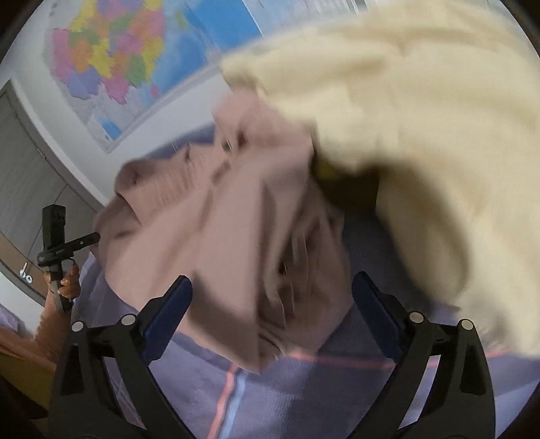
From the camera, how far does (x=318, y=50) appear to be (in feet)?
0.395

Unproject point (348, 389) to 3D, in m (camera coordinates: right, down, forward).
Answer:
(0.053, 0.115, 0.097)

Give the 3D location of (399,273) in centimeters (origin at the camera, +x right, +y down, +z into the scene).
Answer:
(10.6, 4.4, 14.1)

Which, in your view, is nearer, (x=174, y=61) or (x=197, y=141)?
(x=174, y=61)

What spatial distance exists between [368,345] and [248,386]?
9.6 centimetres

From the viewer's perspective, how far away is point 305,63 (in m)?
0.129

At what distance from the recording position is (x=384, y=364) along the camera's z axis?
0.099 m

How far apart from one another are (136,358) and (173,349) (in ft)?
0.524

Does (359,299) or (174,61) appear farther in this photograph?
(174,61)

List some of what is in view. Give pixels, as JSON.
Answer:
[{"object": "coloured map", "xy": [111, 61]}, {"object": "pale yellow garment", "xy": [422, 135]}]

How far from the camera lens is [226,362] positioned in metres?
0.142

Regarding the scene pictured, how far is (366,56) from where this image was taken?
0.110 meters

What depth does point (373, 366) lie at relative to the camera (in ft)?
0.336

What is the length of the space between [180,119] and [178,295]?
0.409 meters

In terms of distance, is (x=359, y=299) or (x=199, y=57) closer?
(x=359, y=299)

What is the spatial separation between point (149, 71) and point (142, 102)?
92mm

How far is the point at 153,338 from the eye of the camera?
0.208ft

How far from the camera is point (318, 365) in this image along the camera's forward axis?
0.119 metres
